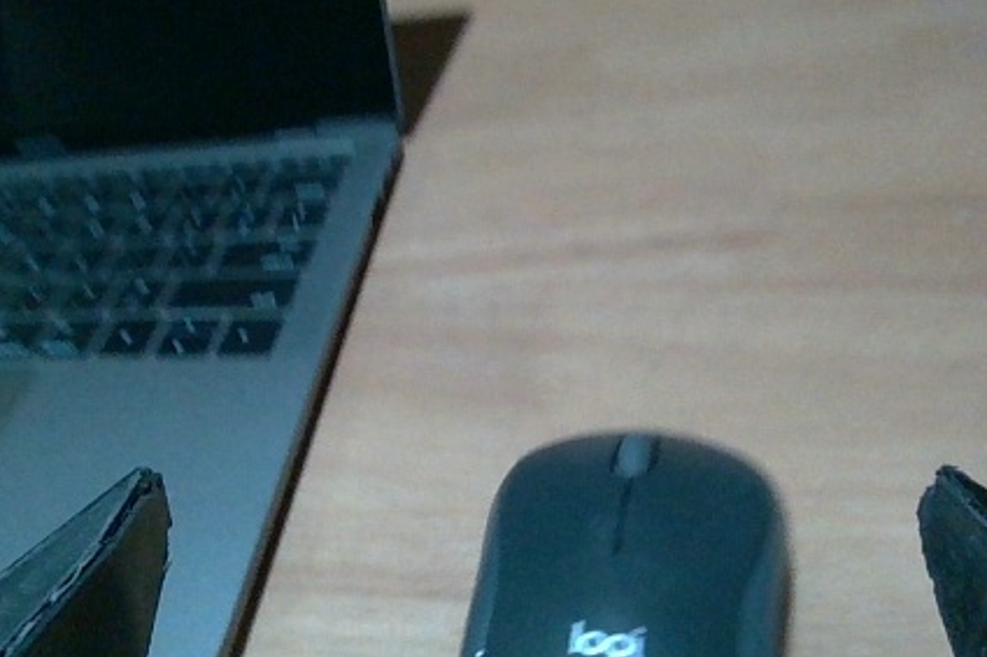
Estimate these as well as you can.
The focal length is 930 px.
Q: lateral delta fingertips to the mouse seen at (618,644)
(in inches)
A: 0.7 right
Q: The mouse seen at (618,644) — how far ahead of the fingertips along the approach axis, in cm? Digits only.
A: 2.8
